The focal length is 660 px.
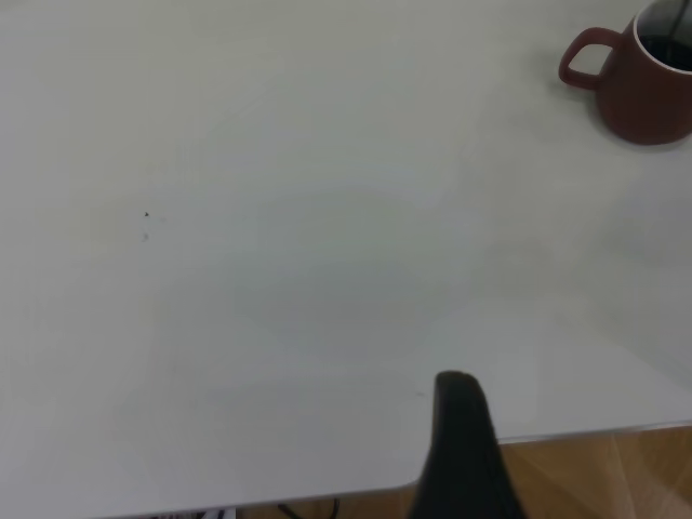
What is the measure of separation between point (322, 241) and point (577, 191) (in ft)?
0.699

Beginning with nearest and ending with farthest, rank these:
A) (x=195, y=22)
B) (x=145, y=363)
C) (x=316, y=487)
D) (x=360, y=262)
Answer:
1. (x=316, y=487)
2. (x=145, y=363)
3. (x=360, y=262)
4. (x=195, y=22)

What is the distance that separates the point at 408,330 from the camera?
0.497 metres

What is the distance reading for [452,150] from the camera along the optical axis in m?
0.567

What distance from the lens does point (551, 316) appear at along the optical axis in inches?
19.64

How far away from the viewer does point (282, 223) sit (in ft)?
1.773

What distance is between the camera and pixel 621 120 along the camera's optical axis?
1.810ft

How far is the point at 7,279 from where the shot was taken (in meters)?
0.525

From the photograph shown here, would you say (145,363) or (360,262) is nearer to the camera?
(145,363)

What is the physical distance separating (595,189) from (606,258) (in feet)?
0.209

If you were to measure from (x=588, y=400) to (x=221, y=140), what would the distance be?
0.365m

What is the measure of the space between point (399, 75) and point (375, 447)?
1.098ft

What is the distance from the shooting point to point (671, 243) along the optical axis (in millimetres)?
523

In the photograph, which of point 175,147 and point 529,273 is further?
point 175,147

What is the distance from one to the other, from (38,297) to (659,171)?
50.8 cm

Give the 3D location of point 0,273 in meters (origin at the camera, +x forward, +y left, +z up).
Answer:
(0.527, 0.278, -0.004)

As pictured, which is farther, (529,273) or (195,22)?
(195,22)

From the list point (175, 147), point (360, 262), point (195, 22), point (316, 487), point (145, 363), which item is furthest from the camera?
point (195, 22)

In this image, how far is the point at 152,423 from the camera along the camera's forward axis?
1.549ft

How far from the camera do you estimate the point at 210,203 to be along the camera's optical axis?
551 mm

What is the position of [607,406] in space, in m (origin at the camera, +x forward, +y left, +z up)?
(0.469, -0.178, -0.097)

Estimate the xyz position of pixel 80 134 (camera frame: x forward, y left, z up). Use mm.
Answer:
(584, 238, 116)

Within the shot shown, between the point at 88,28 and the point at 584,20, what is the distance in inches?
18.51
